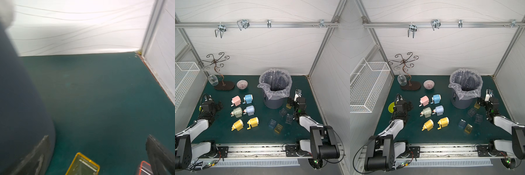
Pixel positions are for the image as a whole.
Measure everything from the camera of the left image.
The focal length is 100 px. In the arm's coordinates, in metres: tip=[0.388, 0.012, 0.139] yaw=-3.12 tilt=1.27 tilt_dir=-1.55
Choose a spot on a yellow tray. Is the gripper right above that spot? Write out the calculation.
Yellow tray: pixel (83, 165)
Where the gripper would land: (96, 164)
Error right in the image ≈ -0.021 m
Error up in the image ≈ -0.001 m
Image right, in the arm's axes = (cos(yaw), sin(yaw)) = (cos(-3.12), sin(-3.12)) = (-1.000, -0.022)
Image up, in the arm's axes = (-sin(yaw), cos(yaw)) = (0.022, -1.000)
Move = error right · image right + error up · image up = -0.021 · (-1.000, -0.022) + (-0.001) · (0.022, -1.000) = (0.021, 0.001) m
Target = tip + move = (0.388, 0.012) + (0.021, 0.001) = (0.409, 0.013) m
Distance to move = √(0.021² + 0.001²) = 0.021 m
Lined up (within 0.02 m)? 0.021 ≥ 0.02, so no
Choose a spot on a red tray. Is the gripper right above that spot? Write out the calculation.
Red tray: pixel (143, 166)
Where the gripper would land: (96, 164)
Error right in the image ≈ 0.086 m
Error up in the image ≈ 0.000 m
Image right, in the arm's axes = (cos(yaw), sin(yaw)) = (cos(-3.12), sin(-3.12)) = (-1.000, -0.022)
Image up, in the arm's axes = (-sin(yaw), cos(yaw)) = (0.022, -1.000)
Move = error right · image right + error up · image up = 0.086 · (-1.000, -0.022) + 0.000 · (0.022, -1.000) = (-0.086, -0.002) m
Target = tip + move = (0.388, 0.012) + (-0.086, -0.002) = (0.302, 0.010) m
Distance to move = √((-0.086)² + (-0.002)²) = 0.086 m
Lined up (within 0.02 m)? 0.086 ≥ 0.02, so no
